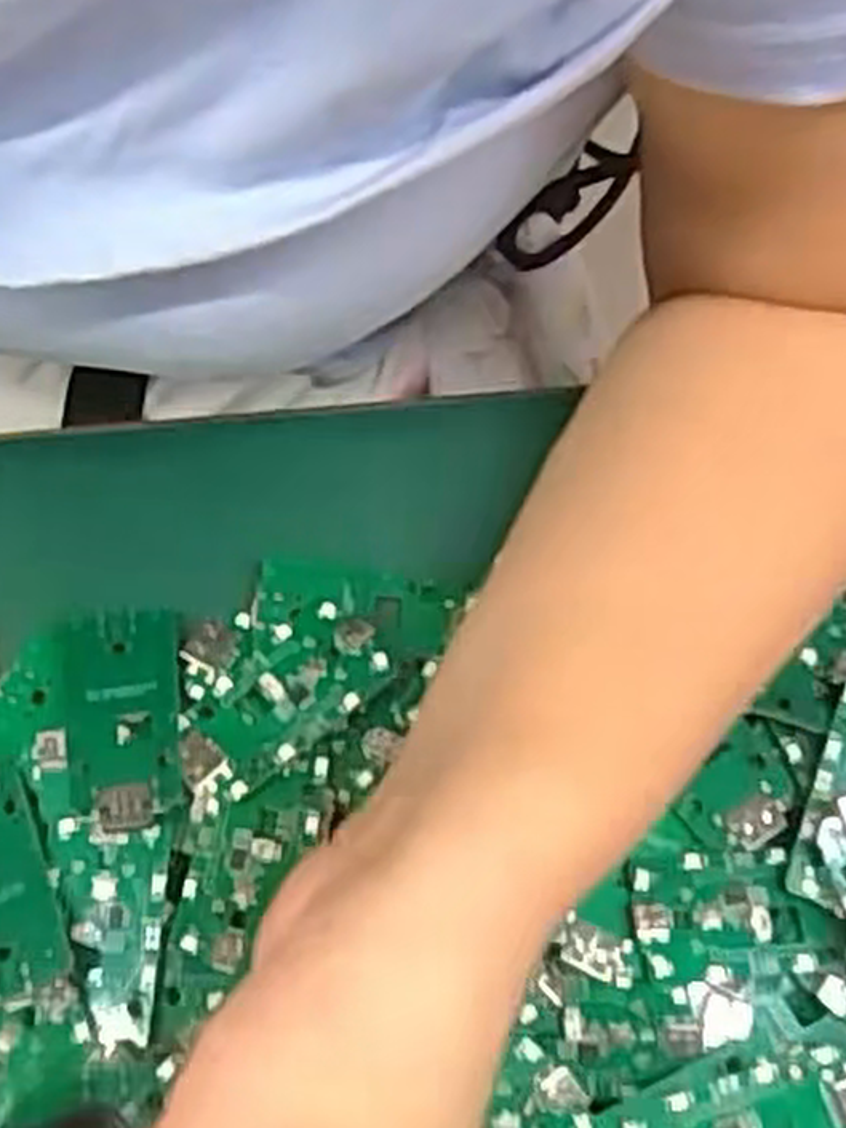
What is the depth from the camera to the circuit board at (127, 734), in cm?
34.1
